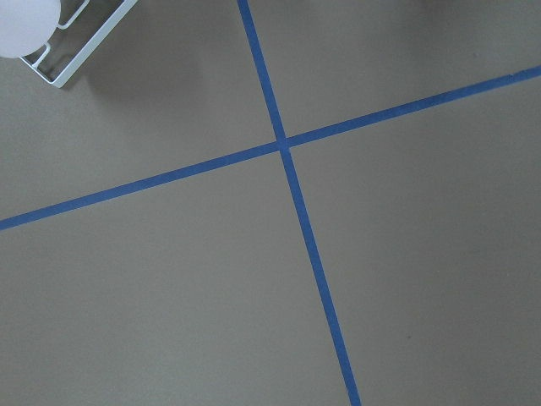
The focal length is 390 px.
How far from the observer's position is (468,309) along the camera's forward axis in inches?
15.16

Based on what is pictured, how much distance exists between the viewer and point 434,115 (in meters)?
0.386

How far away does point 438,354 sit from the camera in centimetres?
38.6

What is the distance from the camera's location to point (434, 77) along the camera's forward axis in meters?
0.386

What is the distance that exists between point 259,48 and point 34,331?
14.51 inches

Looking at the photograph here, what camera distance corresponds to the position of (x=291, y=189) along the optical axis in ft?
1.288

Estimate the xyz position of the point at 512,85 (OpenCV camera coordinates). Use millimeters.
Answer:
(236, -117, 383)

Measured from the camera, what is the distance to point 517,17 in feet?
1.255

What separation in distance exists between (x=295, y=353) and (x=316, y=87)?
26.6cm

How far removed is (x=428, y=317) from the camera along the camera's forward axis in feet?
1.269

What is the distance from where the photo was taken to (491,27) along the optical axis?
0.384 metres

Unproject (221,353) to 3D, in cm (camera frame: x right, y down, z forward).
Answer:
(-4.9, 14.8, 39.5)

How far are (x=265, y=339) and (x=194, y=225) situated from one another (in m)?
0.134

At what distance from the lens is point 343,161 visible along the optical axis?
390 millimetres

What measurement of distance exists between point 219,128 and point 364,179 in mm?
154

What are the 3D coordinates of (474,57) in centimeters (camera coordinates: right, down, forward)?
(20.0, -14.5, 38.5)

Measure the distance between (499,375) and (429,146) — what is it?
23.5 centimetres

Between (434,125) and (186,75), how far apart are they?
0.827ft
